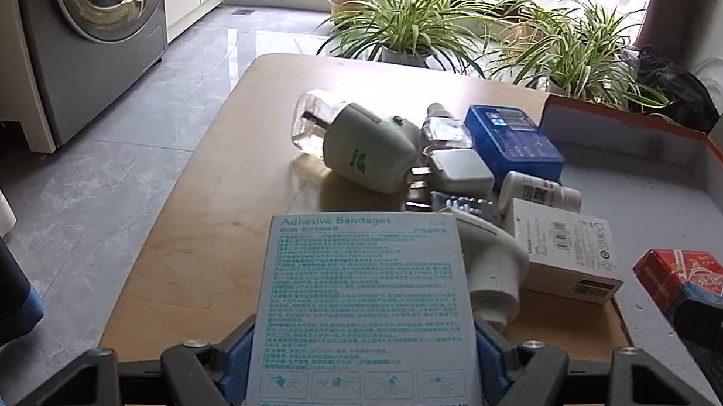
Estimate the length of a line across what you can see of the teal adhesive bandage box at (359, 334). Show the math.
Actual size ≈ 6.2 cm
Edge pixels: (254, 333), (475, 336)
Apparent size = √((475 - 254)² + (336 - 333)²) = 221 px
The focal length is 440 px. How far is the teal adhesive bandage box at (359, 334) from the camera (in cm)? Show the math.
Distance = focal length · actual size / apparent size = 440 · 6.2 / 221 = 12.3 cm
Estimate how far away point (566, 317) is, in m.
0.233
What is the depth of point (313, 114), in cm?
29.5
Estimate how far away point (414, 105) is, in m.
0.394
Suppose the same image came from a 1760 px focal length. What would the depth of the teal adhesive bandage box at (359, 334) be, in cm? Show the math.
Distance = focal length · actual size / apparent size = 1760 · 6.2 / 221 = 49.4 cm
